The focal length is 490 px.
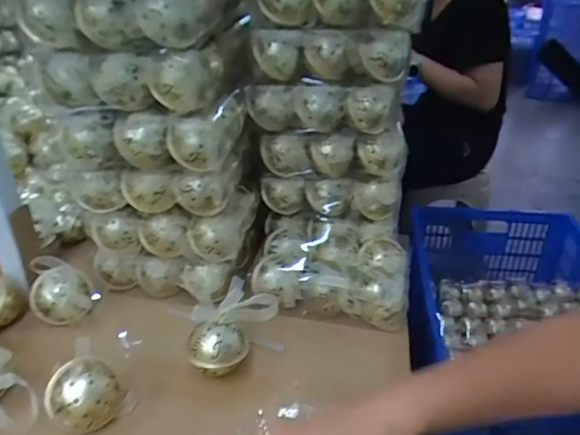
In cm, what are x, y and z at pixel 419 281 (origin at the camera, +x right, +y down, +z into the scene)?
(39.6, 19.5, 149.9)

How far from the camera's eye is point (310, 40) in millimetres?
466

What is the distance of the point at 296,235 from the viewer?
1.975 feet

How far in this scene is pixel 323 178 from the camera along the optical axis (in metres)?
0.576

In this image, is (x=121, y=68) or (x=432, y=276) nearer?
(x=121, y=68)

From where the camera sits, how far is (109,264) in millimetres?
564

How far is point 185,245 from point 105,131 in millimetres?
144

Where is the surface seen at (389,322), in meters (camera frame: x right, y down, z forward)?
(0.105, 0.111, 0.517)

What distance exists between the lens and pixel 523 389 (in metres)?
0.360

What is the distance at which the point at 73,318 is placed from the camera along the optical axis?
521 mm

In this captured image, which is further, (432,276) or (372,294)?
(432,276)

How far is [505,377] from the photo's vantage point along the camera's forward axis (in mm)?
358

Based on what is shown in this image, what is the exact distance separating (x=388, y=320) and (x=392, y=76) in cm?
25.3

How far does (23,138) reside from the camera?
0.777 meters

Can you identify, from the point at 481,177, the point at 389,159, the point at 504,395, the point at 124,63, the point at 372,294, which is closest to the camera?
the point at 504,395

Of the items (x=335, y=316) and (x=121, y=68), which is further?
(x=335, y=316)

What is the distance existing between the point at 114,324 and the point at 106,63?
0.923 feet

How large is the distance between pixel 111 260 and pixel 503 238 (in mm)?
1280

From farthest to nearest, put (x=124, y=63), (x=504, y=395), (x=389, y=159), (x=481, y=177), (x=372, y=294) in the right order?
(x=481, y=177) → (x=389, y=159) → (x=372, y=294) → (x=124, y=63) → (x=504, y=395)

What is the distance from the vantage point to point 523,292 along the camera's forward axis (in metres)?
1.229

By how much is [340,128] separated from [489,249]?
117.7 centimetres

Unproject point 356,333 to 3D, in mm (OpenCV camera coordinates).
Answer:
(73, 127, 536)

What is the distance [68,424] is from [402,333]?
331 millimetres
